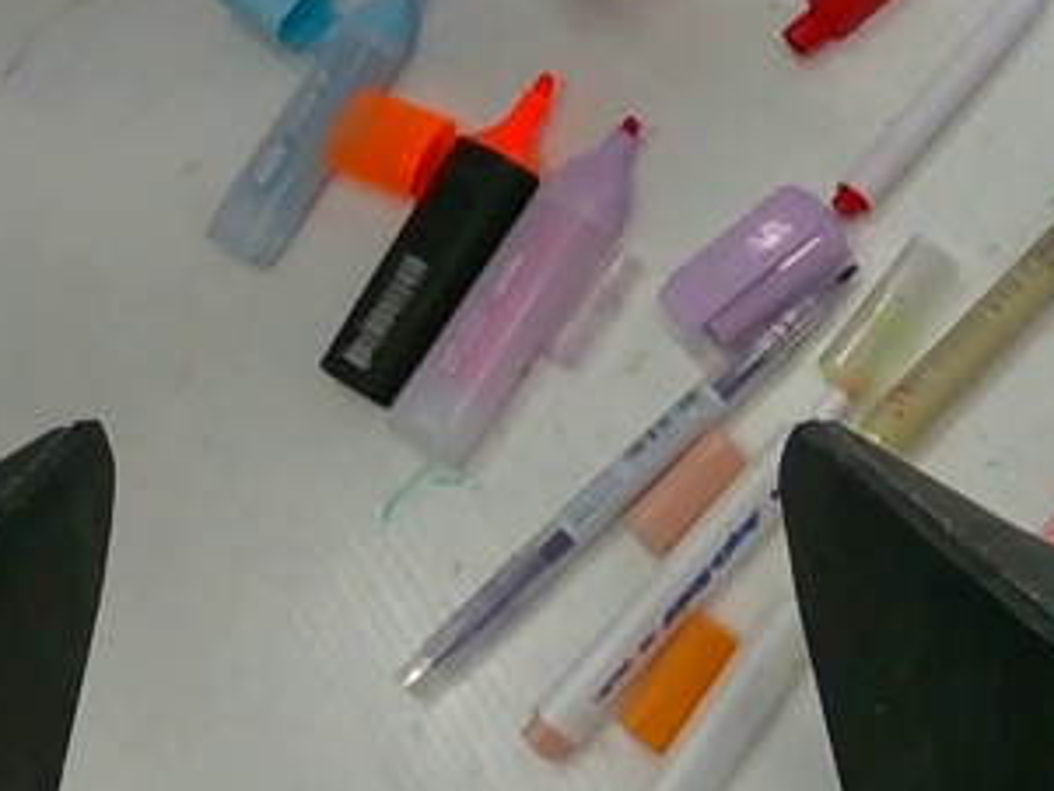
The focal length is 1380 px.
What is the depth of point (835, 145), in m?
0.347
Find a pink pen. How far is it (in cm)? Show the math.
Pixel: (548, 264)
Edges: (423, 451), (635, 133)
Size in pixels = sqrt((635 - 423)^2 + (451 - 133)^2) = 382 px
Actual size: about 9.9 cm
Distance = focal length * actual size / size in pixels = 1380 * 9.9 / 382 = 35.8 cm
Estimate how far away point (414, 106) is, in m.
0.402
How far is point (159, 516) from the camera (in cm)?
37.6
